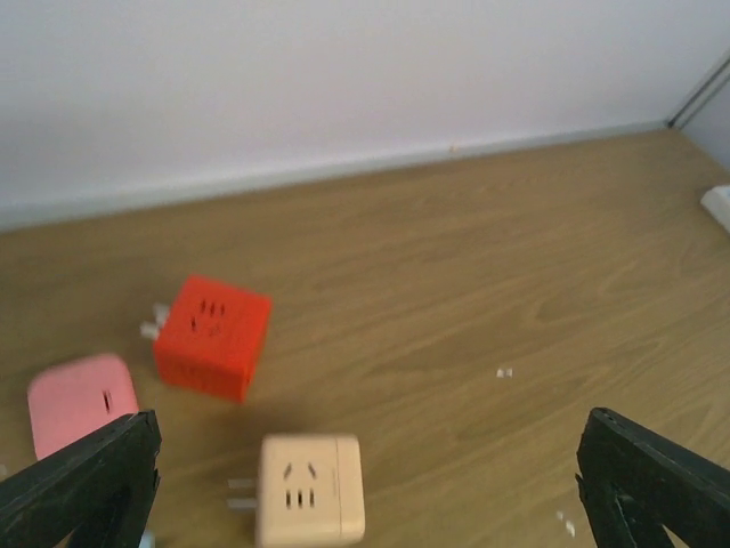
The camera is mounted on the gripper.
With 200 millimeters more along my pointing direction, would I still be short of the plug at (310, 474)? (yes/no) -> no
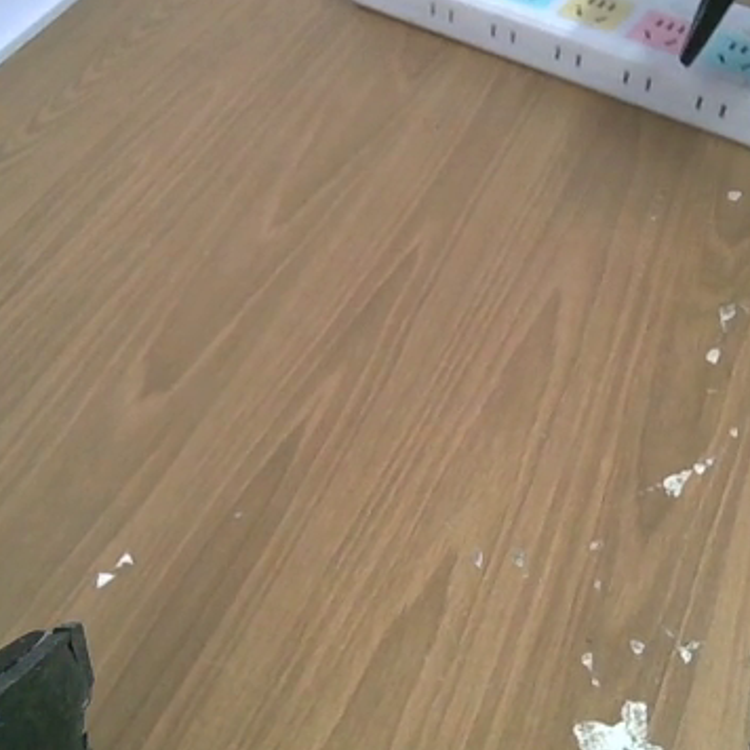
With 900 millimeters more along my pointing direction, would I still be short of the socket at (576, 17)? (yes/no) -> no
